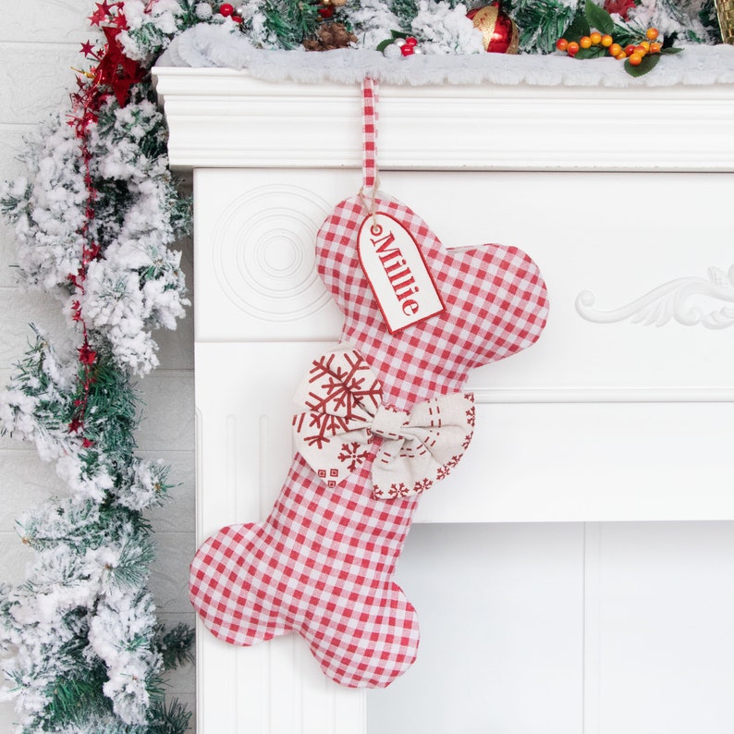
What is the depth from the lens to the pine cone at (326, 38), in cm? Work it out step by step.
Edges: (303, 45), (356, 36)
Physical size parallel to the image plane ~ 6.1 cm
Size in pixels = sqrt((356 - 303)**2 + (45 - 36)**2) = 54 px
Focal length ~ 730 px
Distance from the camera = focal length * physical size / size in pixels = 730 * 6.1 / 54 = 82.5 cm
